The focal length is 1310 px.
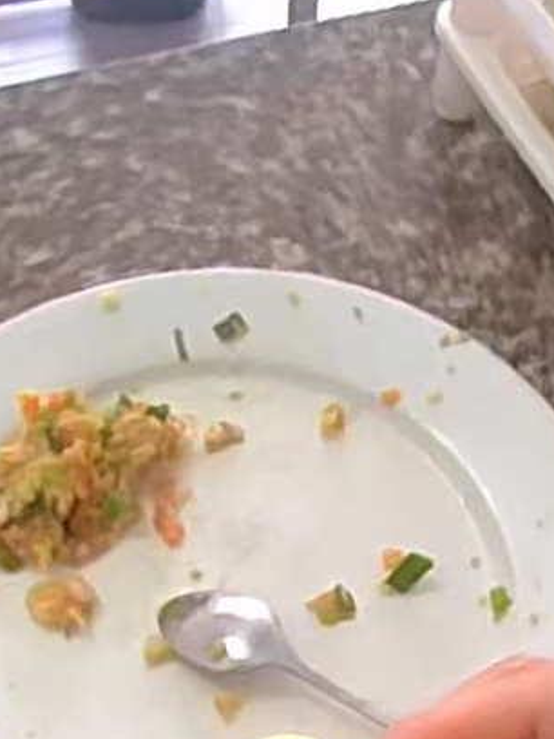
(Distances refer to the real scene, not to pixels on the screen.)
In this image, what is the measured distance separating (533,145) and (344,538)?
0.550 feet

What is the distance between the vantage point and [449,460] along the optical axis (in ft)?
1.446

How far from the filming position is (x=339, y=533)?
0.427m

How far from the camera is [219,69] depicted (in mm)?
584

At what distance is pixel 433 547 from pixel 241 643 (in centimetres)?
7.2

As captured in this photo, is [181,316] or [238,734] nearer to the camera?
[238,734]

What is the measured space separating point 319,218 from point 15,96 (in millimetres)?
146

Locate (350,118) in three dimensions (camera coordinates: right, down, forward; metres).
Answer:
(0.030, -0.103, 0.571)

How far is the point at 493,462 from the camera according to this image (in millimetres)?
437

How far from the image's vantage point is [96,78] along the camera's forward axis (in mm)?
578

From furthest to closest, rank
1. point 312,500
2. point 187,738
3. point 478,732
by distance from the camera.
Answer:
point 312,500 > point 187,738 > point 478,732

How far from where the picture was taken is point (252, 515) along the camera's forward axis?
1.415ft

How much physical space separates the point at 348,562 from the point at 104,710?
0.302 feet

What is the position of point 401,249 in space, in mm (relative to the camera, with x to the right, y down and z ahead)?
(47, -45, 521)

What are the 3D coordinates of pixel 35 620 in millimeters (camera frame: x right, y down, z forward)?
(-76, 78, 401)

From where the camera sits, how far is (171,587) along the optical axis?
1.345 ft

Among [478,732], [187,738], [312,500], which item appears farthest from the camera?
[312,500]

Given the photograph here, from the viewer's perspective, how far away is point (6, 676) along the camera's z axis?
391mm

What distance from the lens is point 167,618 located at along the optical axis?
0.402 meters

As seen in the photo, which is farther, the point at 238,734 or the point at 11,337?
the point at 11,337

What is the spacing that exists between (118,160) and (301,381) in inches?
5.66

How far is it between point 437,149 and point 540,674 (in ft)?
1.079
